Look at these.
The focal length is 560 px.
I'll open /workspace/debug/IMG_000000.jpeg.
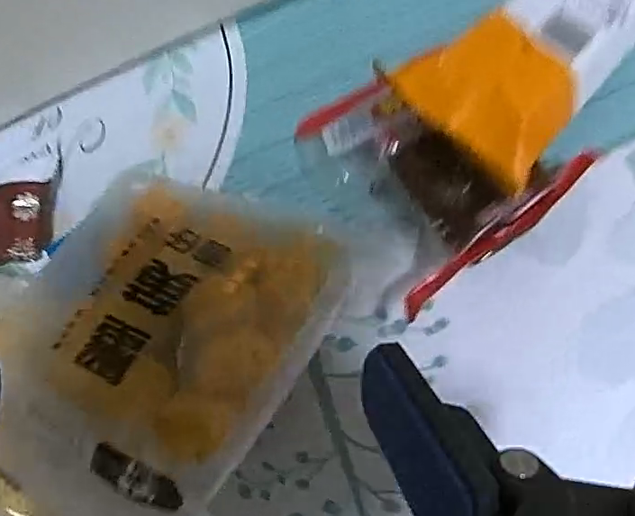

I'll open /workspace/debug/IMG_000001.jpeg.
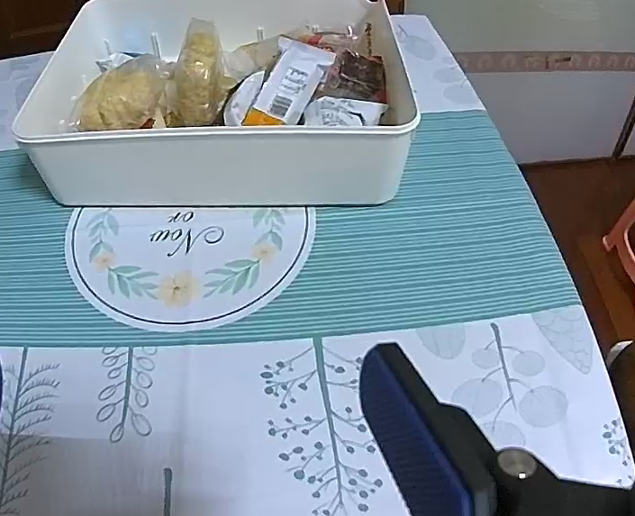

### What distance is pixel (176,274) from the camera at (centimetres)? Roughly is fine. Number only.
40

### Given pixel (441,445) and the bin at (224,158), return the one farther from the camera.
bin at (224,158)

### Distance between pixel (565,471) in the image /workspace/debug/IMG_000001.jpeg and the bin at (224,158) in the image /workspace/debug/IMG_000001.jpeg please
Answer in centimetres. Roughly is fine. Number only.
32

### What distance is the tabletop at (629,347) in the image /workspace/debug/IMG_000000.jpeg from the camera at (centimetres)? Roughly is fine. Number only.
15

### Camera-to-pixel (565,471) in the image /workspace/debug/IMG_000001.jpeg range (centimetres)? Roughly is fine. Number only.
32

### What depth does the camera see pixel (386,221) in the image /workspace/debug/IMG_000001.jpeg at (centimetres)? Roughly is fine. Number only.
44

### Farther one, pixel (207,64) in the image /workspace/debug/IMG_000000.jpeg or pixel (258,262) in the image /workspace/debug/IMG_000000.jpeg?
pixel (207,64) in the image /workspace/debug/IMG_000000.jpeg

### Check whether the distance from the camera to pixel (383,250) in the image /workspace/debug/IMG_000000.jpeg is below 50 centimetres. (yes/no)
yes

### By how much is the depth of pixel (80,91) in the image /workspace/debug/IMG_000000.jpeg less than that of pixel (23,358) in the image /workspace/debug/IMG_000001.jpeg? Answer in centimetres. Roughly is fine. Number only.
11

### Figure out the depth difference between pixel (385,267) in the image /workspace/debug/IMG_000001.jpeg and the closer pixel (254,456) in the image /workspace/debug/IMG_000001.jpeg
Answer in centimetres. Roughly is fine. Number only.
9

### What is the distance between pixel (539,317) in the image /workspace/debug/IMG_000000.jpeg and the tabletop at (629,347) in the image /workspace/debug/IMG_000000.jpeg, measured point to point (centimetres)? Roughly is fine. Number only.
3

